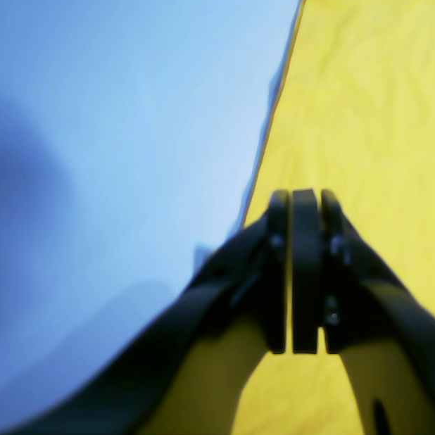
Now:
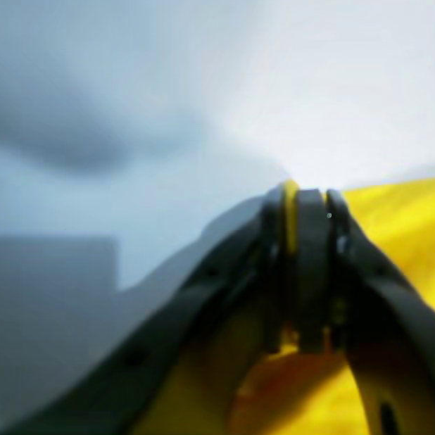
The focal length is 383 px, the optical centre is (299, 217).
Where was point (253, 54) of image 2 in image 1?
out of view
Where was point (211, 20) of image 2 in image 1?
out of view
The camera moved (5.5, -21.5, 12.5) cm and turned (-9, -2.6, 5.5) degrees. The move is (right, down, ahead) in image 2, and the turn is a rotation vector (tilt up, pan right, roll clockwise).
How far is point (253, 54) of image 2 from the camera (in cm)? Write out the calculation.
In image 1: out of view, so can't triangulate
Depth by eye ≈ 11.9 cm
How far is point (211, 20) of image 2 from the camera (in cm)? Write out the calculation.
In image 1: out of view, so can't triangulate
Depth by eye ≈ 11.8 cm
